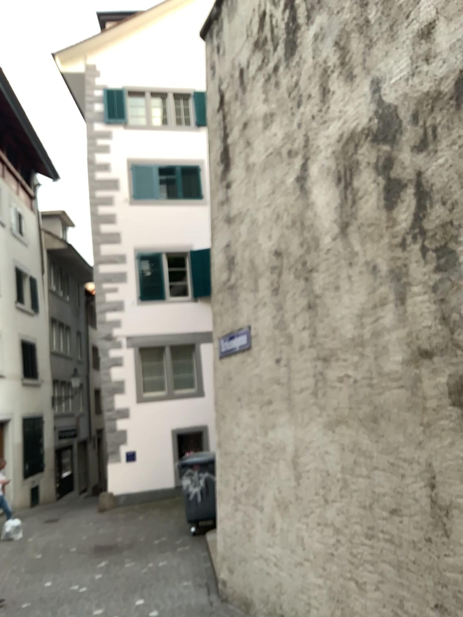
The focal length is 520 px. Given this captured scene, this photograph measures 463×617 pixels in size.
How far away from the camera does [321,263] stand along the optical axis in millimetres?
3955

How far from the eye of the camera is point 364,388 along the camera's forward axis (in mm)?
3418

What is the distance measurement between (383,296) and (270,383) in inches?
70.0

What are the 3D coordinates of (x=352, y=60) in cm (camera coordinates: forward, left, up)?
(364, -84, 173)

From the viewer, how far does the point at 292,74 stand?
4594 mm

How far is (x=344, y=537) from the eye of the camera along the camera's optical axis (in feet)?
11.6

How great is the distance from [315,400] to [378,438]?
30.4 inches

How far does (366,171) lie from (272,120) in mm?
1830

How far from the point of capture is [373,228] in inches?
132

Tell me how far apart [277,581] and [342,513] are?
127 cm

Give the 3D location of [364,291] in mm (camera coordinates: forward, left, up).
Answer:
(3434, -870, 100)

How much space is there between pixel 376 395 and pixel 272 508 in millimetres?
1834

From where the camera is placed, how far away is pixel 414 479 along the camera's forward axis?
9.68ft

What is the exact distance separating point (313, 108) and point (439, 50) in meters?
1.39

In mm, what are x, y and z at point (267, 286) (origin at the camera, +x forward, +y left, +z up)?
(4883, -331, 187)

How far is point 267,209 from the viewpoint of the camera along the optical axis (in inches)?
195

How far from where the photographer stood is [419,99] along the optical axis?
2977mm

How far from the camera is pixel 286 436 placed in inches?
172
